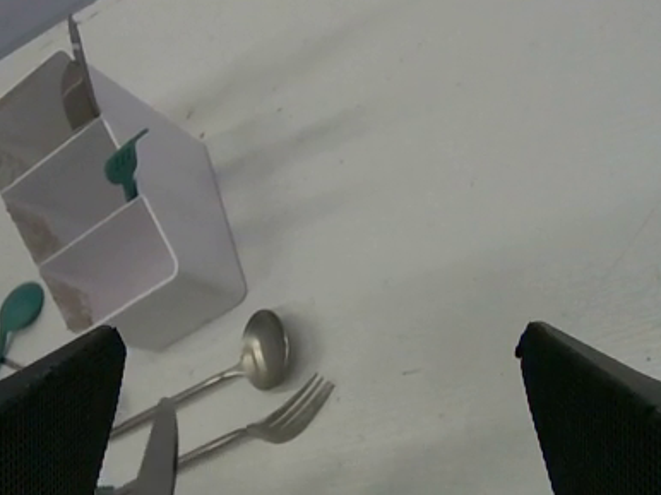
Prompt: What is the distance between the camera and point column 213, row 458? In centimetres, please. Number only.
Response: 43.0

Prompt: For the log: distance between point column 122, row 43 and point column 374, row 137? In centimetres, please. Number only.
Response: 29.6

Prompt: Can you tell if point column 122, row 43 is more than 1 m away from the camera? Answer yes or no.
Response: No.

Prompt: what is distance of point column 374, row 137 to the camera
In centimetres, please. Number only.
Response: 44.1

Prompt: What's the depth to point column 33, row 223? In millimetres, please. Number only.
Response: 434

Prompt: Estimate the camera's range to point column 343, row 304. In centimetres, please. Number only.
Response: 41.6

